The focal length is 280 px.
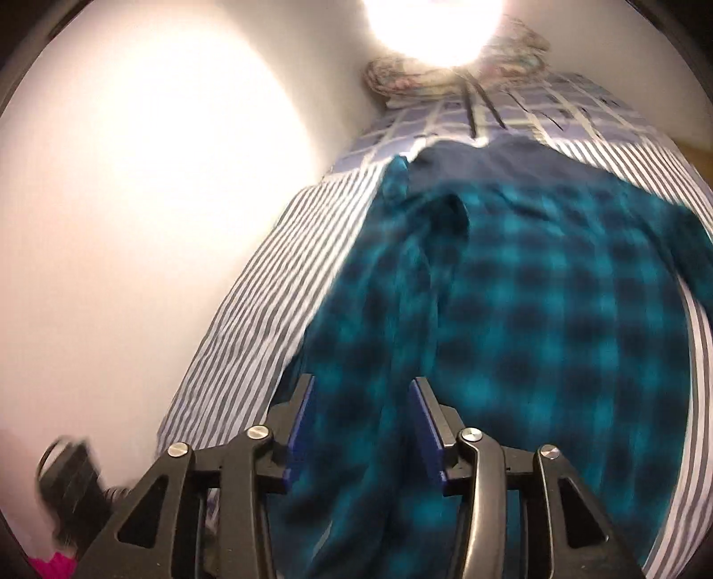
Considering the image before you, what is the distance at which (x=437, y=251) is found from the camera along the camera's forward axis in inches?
11.07

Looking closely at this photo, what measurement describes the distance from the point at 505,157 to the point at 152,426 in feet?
2.62

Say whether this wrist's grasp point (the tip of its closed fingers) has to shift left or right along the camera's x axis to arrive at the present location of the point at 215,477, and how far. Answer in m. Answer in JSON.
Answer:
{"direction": "left", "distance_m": 0.046}

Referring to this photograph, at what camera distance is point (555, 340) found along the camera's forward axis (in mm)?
169

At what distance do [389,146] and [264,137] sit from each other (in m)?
0.32

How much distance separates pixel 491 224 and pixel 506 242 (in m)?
0.03

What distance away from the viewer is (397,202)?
0.33 meters

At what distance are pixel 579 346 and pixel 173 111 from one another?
72.4 centimetres

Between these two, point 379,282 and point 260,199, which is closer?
point 379,282

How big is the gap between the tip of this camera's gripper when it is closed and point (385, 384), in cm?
9.0

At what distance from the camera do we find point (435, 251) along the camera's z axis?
0.28 metres

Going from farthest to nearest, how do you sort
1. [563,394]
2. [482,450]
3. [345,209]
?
1. [345,209]
2. [563,394]
3. [482,450]

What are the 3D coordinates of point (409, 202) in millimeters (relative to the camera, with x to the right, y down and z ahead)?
(63, -131, 321)

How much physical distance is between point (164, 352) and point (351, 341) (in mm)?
421

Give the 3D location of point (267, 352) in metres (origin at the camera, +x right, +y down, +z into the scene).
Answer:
(-0.115, 0.056, 0.331)

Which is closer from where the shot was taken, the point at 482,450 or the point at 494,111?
the point at 482,450

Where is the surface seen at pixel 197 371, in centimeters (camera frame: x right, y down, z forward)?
(-26.1, 10.3, 38.5)

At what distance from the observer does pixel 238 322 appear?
405mm

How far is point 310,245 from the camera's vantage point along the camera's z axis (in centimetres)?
44.1

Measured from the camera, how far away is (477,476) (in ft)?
0.20

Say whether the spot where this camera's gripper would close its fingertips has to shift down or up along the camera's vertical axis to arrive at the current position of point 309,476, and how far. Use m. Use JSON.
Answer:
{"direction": "down", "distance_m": 0.101}

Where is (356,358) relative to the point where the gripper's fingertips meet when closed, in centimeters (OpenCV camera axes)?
(-0.3, 0.7, 10.8)

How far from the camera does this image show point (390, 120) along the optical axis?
32.89 inches

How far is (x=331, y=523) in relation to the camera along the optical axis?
16.2cm

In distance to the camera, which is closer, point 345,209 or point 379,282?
point 379,282

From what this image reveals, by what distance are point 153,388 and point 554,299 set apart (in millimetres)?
630

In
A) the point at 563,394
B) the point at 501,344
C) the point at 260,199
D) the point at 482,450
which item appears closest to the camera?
the point at 482,450
